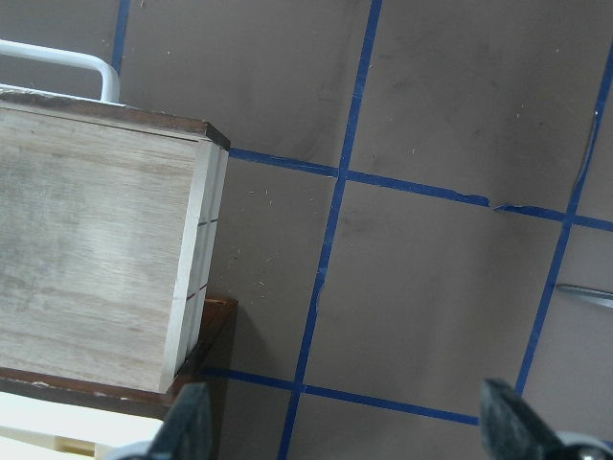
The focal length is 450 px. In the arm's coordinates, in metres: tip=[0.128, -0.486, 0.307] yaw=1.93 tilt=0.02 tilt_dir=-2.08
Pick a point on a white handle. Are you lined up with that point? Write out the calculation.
White handle: pixel (17, 50)
Spot straight below the gripper: (326, 260)
Offset right in the picture ≈ -0.221 m
Offset up in the picture ≈ 0.180 m
Picture right, in the arm's axes = (cos(yaw), sin(yaw)) = (cos(1.93), sin(1.93)) = (-0.352, 0.936)
Picture up, in the arm's axes = (-sin(yaw), cos(yaw)) = (-0.936, -0.352)
Move = offset right * picture right + offset up * picture up = -0.221 * (-0.352, 0.936) + 0.180 * (-0.936, -0.352) = (-0.091, -0.270) m
Target = tip + move = (0.128, -0.486) + (-0.091, -0.270) = (0.037, -0.756) m
Length of the move = sqrt((-0.091)^2 + (-0.270)^2) = 0.285 m
Lined up (within 0.02 m)? 0.285 >= 0.02, so no
